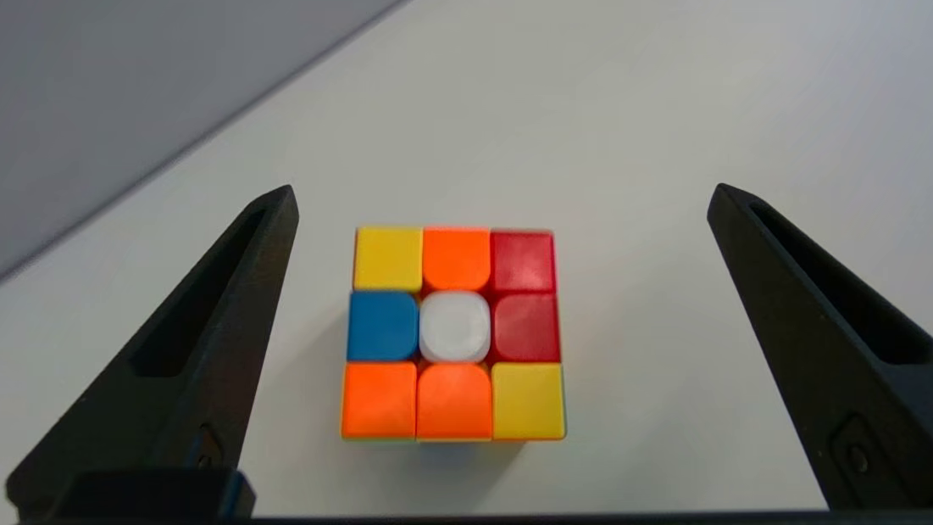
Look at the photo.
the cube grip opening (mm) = 57
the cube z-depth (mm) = 147
